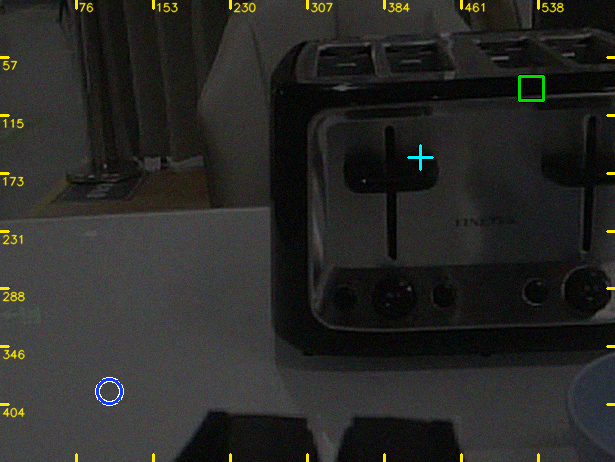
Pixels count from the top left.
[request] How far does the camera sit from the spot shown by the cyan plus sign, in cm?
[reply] approx. 55.6 centimeters
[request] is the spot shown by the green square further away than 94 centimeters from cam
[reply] no
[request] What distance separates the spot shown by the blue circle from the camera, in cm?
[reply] approx. 58.7 centimeters
